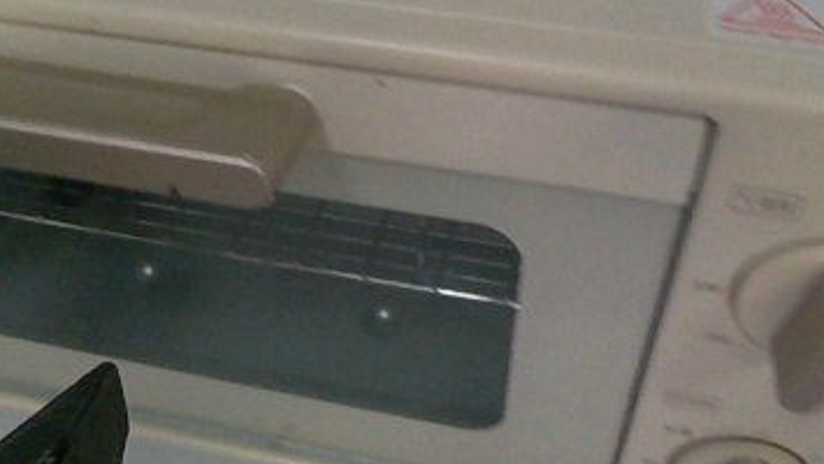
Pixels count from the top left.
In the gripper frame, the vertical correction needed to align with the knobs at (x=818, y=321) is 0.05 m down.
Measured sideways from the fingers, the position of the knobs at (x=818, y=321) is 0.08 m to the right.
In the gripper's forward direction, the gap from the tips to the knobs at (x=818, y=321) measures 0.07 m.
